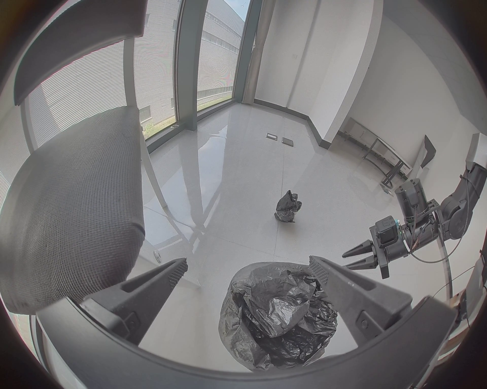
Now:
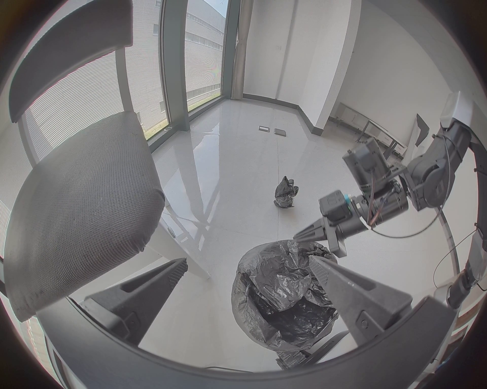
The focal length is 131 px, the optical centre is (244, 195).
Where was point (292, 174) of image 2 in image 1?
[294, 186]
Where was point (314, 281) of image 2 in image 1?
[310, 308]
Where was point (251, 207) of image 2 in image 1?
[251, 218]
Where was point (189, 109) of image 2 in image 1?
[199, 109]
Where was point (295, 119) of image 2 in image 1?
[303, 129]
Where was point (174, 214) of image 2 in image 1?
[171, 215]
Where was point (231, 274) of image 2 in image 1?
[223, 288]
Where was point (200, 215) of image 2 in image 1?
[197, 218]
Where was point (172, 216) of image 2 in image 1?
[168, 218]
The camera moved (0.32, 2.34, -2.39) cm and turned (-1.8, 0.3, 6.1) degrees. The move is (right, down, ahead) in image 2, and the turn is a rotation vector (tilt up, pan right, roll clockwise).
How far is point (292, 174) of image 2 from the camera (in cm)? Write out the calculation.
In image 1: (294, 186)
Lens distortion: small
With the camera's turn undone = (294, 186) rotated by (1.8, -0.3, -6.1) degrees = (292, 177)
Parallax in y = 177 − 174 = 3 px, too small to triangulate
Depth ≈ 82.3 cm
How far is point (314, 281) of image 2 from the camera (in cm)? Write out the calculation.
In image 1: (310, 308)
Lens distortion: too large to triangulate
Depth ≈ 22.6 cm
